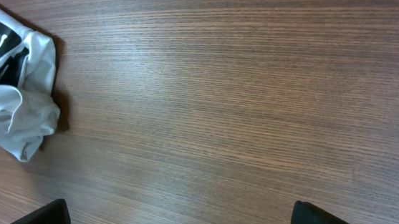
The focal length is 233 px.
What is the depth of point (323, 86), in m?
0.203
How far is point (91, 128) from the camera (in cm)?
30.9
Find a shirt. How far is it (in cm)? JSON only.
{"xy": [8, 114], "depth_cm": 29.3}
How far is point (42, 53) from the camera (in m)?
0.297
